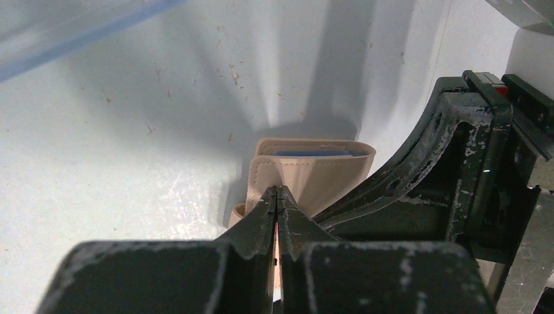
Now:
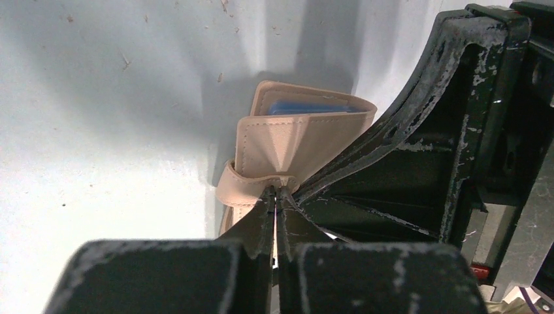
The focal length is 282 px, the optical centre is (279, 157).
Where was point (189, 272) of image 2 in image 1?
on the gripper
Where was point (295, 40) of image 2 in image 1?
[299, 102]
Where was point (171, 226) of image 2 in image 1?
hidden
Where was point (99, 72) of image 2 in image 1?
[128, 138]
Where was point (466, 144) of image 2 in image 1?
moved
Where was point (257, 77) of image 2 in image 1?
[262, 134]
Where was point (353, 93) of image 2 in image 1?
[356, 139]
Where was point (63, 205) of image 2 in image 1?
hidden
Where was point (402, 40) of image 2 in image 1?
[403, 95]
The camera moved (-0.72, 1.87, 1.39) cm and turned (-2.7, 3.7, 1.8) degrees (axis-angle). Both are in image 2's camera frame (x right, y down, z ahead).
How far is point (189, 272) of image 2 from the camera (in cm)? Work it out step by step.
In image 1: it moves with the camera, so can't triangulate
Depth ~ 3.2 cm
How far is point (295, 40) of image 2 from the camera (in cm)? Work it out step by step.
In image 1: (299, 102)
Lens distortion: small
With the camera's turn undone = (299, 102) rotated by (2.7, -3.7, -1.8) degrees = (279, 88)
Disparity in y = 88 - 40 = 48 px
Pixels from centre = 88 - 157 = -69 px
Depth = (focal length * move down - pixels from centre * move ahead) / disparity = (282 * 1.87 - (-69) * 1.39) / 48 = (527.34 - (-95.91)) / 48 = 623.25 / 48 = 13.0 cm
